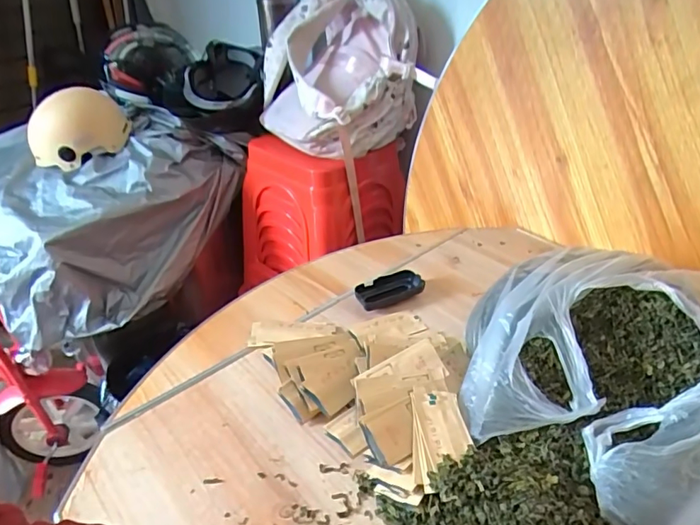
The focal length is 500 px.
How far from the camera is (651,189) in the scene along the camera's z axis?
0.791 metres

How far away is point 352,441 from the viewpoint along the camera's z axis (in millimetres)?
548

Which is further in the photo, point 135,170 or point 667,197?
point 135,170

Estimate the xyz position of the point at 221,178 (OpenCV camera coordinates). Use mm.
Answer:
(-334, -219, 1292)

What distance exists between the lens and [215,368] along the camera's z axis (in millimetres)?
665

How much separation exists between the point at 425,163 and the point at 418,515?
79.9 cm

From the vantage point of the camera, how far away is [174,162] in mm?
1209

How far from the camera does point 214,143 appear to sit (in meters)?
1.316

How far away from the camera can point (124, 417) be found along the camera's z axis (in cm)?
60.4

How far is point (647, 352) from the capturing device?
584mm

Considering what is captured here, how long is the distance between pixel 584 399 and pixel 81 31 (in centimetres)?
231.7

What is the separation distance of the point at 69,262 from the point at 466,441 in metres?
0.938

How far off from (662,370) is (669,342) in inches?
1.39

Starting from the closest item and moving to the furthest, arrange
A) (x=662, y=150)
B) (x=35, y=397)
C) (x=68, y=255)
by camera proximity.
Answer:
(x=662, y=150)
(x=68, y=255)
(x=35, y=397)

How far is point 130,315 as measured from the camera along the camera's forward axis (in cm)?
116.2

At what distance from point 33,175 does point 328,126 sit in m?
0.728

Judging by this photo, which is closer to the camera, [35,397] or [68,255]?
[68,255]

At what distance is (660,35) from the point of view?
722mm

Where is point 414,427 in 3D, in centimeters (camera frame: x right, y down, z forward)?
(6.9, 17.6, 52.9)

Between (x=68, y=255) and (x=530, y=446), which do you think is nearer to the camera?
(x=530, y=446)

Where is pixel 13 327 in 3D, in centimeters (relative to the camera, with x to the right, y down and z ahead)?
(-77.8, 15.1, 114.8)

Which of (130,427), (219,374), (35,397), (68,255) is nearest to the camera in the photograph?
(130,427)

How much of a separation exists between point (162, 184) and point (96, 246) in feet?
0.692
